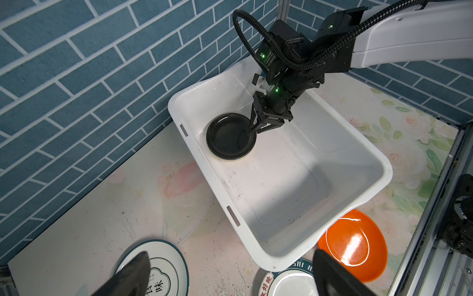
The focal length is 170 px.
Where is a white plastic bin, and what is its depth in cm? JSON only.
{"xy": [312, 170], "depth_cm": 46.7}
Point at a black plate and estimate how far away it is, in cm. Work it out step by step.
Position in the image: (230, 139)
Edge pixels: (220, 115), (241, 157)
Apparent size = sqrt((241 - 220)^2 + (157 - 115)^2) = 47 px
Physical size: about 14.3 cm
Depth = focal length * physical size / apparent size = 170 * 14.3 / 47 = 51.7 cm
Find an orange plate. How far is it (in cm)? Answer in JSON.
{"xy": [353, 242], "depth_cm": 39.6}
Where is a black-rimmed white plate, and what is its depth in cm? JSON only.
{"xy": [168, 283], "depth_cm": 38.3}
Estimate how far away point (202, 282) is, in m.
0.383
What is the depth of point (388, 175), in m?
0.309
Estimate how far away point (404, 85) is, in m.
0.576
